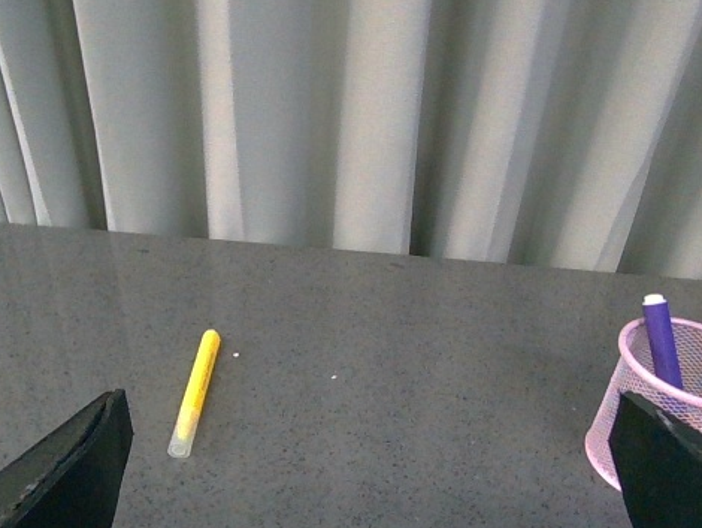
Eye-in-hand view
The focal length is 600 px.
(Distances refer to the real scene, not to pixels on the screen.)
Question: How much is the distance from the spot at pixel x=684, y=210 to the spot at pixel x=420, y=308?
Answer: 12.8 inches

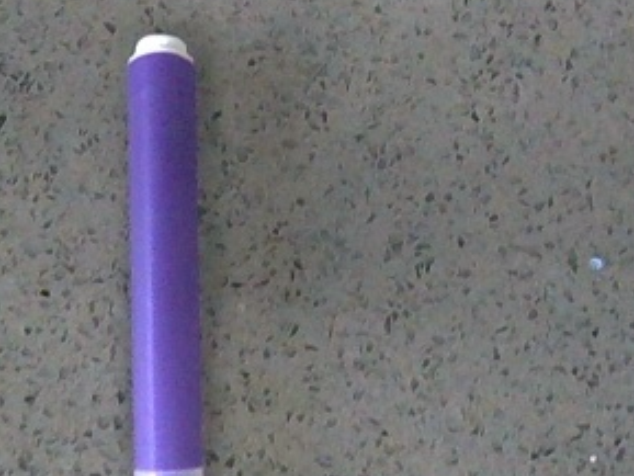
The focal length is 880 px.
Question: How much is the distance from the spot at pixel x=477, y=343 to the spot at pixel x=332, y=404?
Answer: 1.5 inches

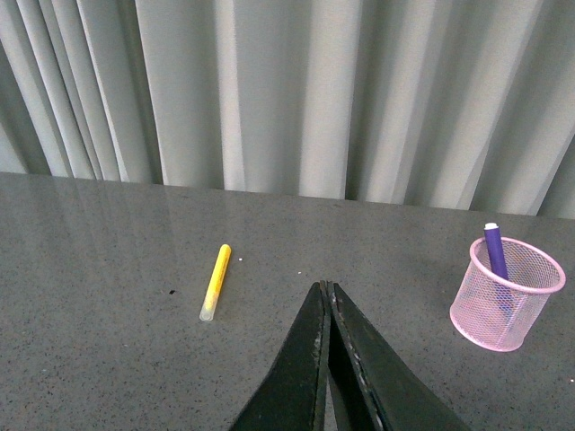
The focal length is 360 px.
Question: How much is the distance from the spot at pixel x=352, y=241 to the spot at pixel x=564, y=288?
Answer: 11.6 inches

